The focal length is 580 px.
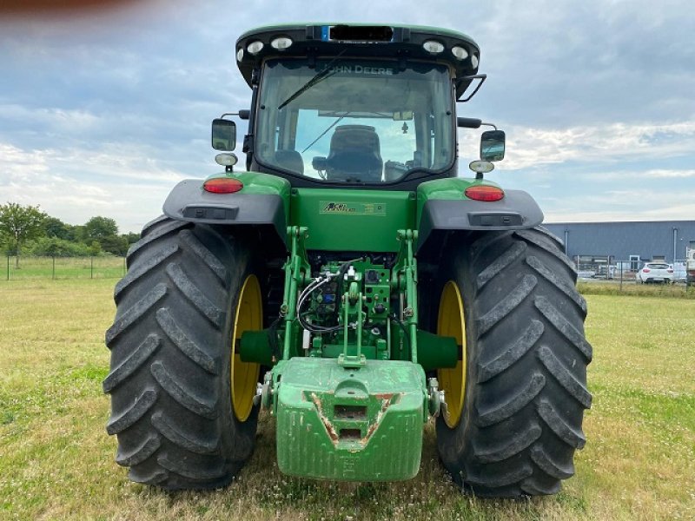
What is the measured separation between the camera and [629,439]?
4539mm

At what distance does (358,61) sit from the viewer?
380 centimetres

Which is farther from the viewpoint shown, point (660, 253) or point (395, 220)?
point (660, 253)

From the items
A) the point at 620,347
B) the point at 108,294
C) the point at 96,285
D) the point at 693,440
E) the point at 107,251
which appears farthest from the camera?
the point at 107,251

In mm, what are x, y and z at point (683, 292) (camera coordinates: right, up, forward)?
(13724, -1296, 23594)

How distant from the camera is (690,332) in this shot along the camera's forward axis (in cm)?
1225

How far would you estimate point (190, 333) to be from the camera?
281 cm

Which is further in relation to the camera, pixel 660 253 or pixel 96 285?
pixel 660 253

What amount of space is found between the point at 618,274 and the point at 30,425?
1758 inches

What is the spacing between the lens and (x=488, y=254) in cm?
306

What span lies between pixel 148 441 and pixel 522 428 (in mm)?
1801

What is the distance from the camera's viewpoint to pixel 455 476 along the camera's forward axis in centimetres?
317

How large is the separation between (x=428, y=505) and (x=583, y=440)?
0.91 metres

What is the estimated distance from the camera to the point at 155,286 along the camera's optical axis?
288cm

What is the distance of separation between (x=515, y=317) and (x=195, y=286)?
1.59 m

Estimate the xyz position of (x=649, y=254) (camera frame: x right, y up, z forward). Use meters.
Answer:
(26.88, 0.50, 51.41)

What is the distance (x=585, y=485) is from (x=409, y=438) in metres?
1.86

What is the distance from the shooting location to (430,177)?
379 cm

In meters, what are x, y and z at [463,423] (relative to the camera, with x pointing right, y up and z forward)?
(0.60, -0.85, 3.00)

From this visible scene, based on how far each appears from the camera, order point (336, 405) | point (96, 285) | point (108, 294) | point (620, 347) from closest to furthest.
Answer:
point (336, 405) → point (620, 347) → point (108, 294) → point (96, 285)

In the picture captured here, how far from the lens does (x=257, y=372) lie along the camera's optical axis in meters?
4.02

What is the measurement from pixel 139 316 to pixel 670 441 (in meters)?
4.09

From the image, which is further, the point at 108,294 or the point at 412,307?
the point at 108,294
